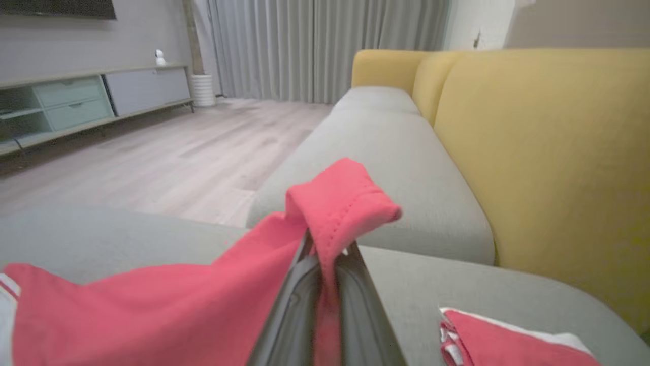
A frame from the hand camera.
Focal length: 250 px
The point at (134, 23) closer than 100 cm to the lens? No.
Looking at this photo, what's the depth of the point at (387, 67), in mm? 2401
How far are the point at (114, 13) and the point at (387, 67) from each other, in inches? 96.2
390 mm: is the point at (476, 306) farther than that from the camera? No.
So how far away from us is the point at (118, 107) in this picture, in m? 1.937
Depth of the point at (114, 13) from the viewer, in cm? 200.0
